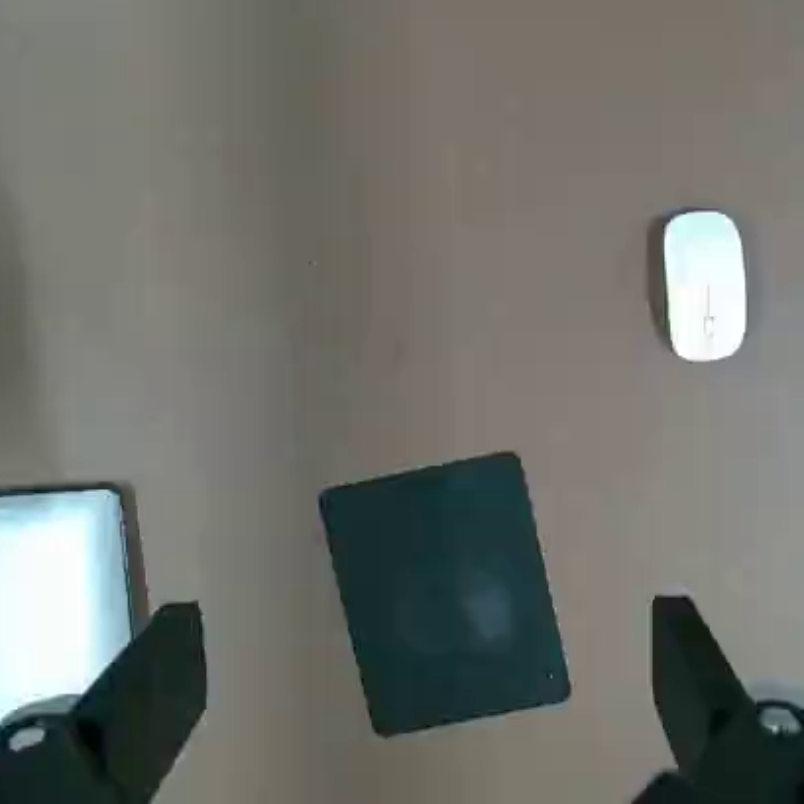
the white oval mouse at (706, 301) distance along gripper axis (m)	0.412
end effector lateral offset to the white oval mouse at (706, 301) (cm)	right: 17.7
